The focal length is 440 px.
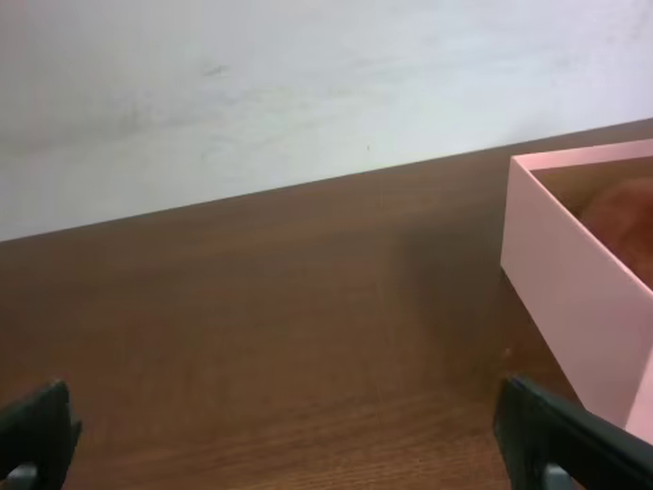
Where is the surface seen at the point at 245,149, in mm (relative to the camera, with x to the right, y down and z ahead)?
(-111, -130, 594)

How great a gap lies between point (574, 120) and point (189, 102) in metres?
0.53

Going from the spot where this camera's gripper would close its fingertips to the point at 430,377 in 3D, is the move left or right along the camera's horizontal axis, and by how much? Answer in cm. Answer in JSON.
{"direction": "right", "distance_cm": 8.0}

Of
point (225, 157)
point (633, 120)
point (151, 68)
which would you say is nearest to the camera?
point (151, 68)

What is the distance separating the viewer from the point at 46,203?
0.58 m

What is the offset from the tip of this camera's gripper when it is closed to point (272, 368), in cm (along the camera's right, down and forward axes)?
(-3.2, 6.0, 23.8)

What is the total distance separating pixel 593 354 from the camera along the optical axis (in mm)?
264

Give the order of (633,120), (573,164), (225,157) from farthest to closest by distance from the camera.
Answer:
(633,120), (225,157), (573,164)

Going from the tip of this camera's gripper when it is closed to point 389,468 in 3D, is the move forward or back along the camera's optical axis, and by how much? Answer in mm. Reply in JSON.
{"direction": "forward", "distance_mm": 161}

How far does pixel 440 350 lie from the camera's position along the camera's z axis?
0.33 m

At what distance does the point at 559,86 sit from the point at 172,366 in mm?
607

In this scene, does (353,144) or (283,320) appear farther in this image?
(353,144)

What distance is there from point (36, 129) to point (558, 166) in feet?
1.93

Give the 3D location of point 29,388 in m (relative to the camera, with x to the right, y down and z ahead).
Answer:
(-0.244, 0.118, 0.340)

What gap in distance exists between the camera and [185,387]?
326mm

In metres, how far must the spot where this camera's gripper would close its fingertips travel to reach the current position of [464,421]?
0.22

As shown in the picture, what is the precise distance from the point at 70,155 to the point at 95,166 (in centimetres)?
3.4

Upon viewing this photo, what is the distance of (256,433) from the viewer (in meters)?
0.28

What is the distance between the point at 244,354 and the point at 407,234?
22.0 cm

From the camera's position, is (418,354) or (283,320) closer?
(418,354)

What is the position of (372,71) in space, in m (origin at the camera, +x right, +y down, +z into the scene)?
(0.057, -0.222, 0.572)

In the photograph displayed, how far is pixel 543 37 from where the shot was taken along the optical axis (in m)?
0.59

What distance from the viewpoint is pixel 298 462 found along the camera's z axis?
0.27m

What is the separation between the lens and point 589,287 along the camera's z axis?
260 millimetres

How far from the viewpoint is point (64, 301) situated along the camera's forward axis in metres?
0.44

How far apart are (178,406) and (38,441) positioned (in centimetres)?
25.4

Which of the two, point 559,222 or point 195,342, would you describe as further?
point 195,342
